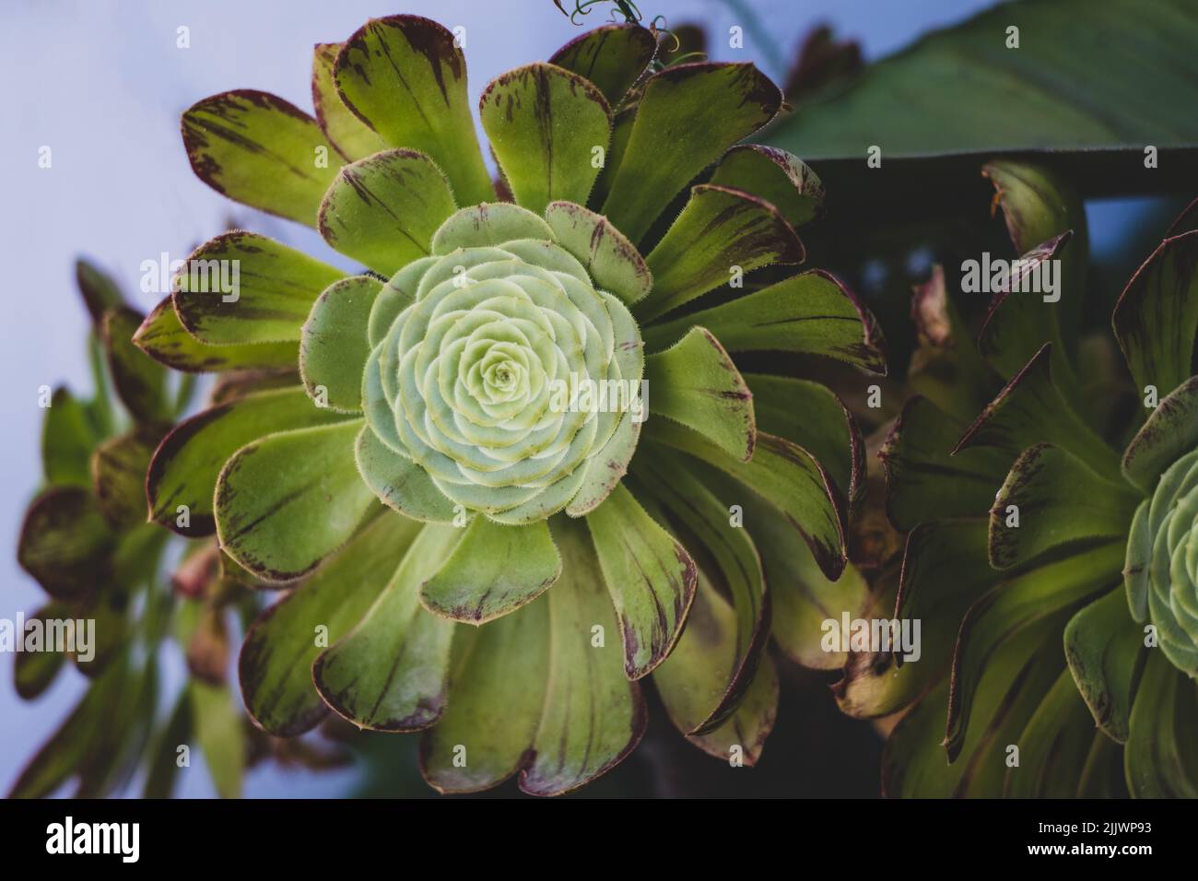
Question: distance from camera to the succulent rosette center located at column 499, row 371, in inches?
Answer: 13.6 in

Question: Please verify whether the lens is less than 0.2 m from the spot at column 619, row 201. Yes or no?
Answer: no

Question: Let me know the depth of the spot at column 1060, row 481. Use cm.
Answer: 35.8 cm

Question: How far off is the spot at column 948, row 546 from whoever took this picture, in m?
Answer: 0.363 m

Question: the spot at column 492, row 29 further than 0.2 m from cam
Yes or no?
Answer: yes

